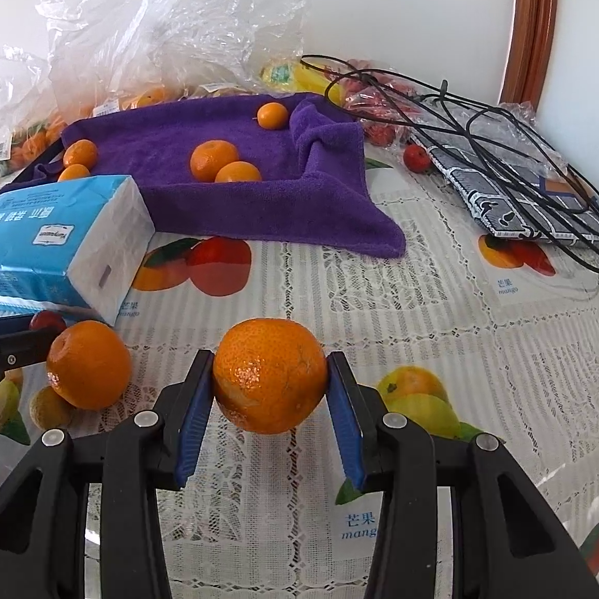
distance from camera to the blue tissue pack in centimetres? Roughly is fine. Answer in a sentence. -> I'd estimate 14 cm.
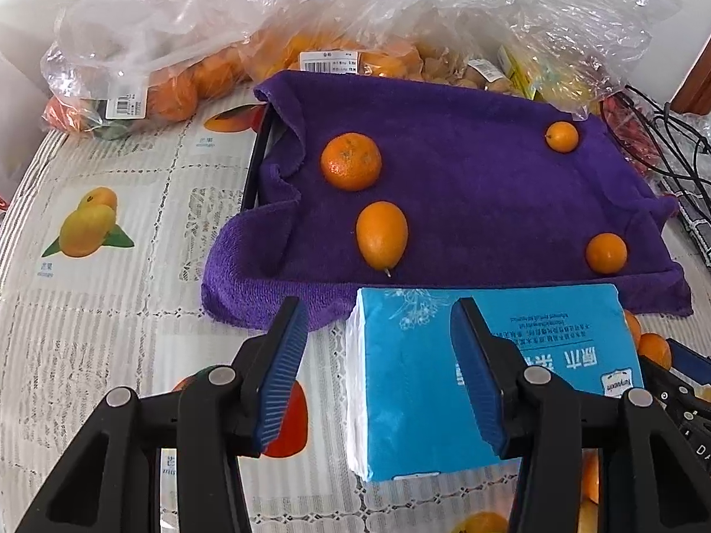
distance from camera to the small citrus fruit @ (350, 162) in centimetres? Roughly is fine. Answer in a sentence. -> I'd estimate 24 cm.
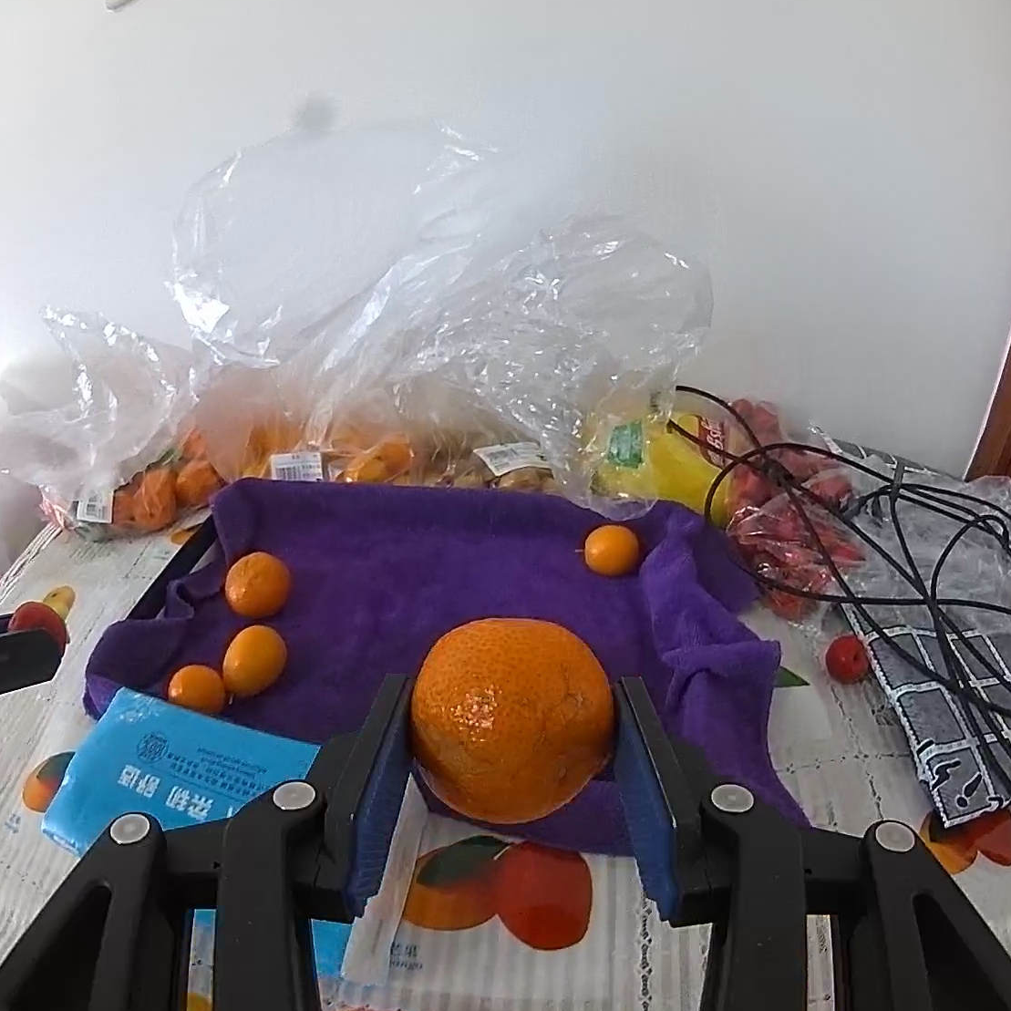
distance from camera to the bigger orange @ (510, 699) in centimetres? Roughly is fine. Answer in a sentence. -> I'd estimate 10 cm.
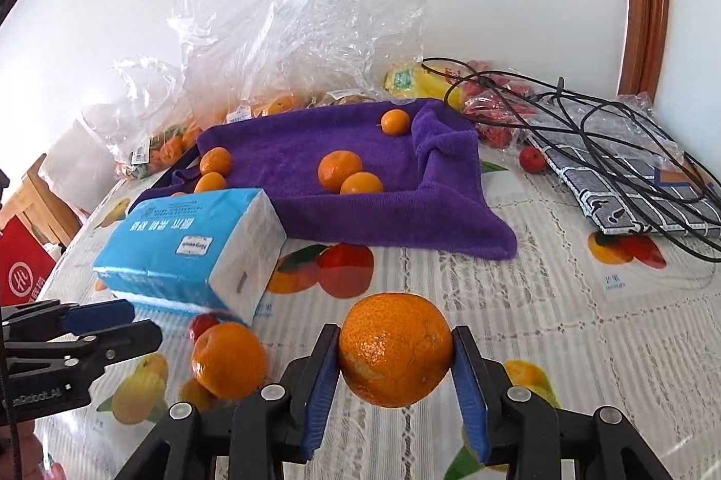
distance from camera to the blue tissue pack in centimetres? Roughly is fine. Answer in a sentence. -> I'd estimate 16 cm.
